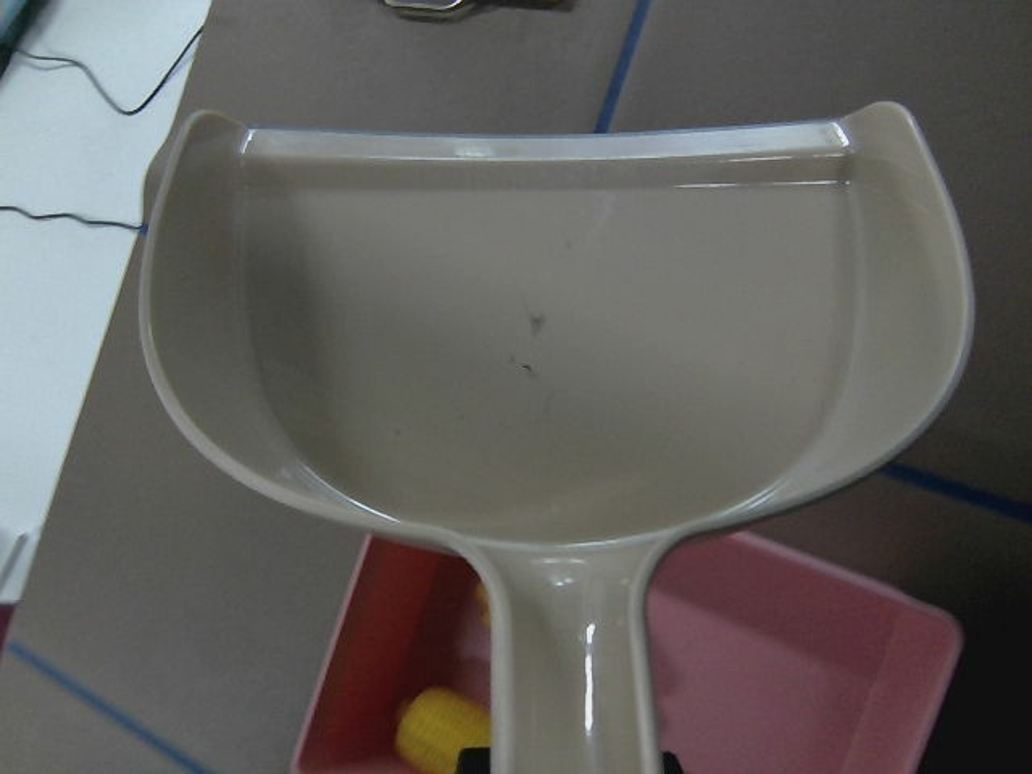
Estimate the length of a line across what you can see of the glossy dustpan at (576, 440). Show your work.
Physical span ≈ 17.7 cm
Edges: (197, 445), (913, 436)
Span in pixels = √((913 − 197)² + (445 − 436)²) = 716 px
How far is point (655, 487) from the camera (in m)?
0.223
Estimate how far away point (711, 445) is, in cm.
22.8
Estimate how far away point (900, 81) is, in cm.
48.3
